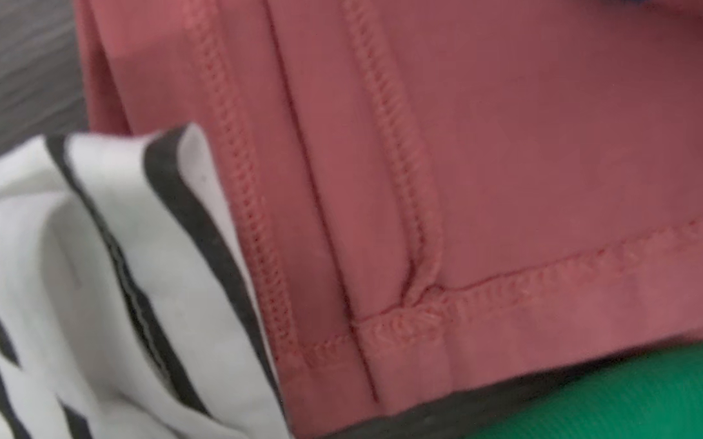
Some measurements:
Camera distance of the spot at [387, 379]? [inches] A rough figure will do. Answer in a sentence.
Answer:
The estimated depth of the spot at [387, 379] from the camera is 4 in.
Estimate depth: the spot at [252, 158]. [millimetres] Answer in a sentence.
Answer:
The range from the camera to the spot at [252, 158] is 87 mm.
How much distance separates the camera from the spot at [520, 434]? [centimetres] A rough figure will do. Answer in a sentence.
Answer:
The camera sees the spot at [520, 434] at a depth of 10 cm.
